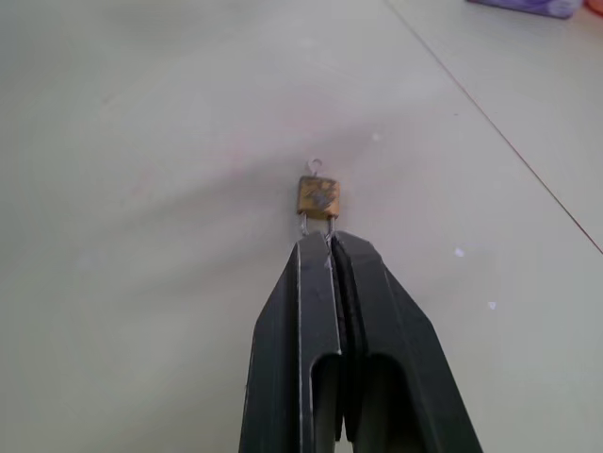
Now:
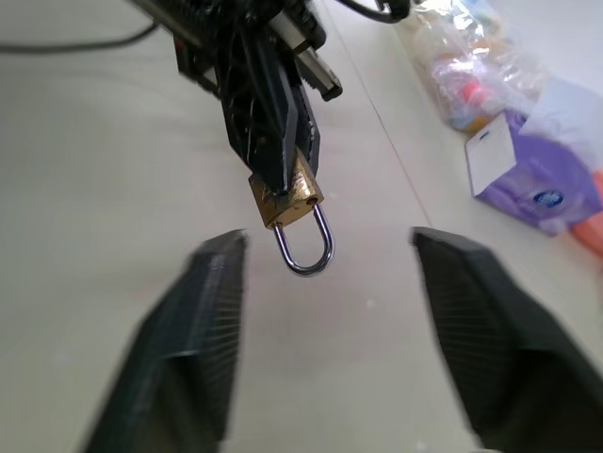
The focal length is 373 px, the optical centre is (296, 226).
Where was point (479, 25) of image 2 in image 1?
out of view
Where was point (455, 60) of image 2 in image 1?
out of view
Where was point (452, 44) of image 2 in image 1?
out of view
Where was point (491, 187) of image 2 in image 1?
out of view
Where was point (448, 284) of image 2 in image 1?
on the gripper
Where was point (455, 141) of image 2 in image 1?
out of view
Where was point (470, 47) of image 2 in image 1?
out of view
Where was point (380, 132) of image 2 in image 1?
out of view
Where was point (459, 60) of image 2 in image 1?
out of view
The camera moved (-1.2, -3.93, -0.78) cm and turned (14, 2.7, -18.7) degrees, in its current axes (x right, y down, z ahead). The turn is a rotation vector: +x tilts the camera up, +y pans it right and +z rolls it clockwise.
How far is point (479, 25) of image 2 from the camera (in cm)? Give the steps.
Same point in image 1: out of view, so can't triangulate
Depth by eye ≈ 47.5 cm
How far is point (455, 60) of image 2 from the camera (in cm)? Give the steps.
Same point in image 1: out of view, so can't triangulate
Depth by eye ≈ 45.8 cm
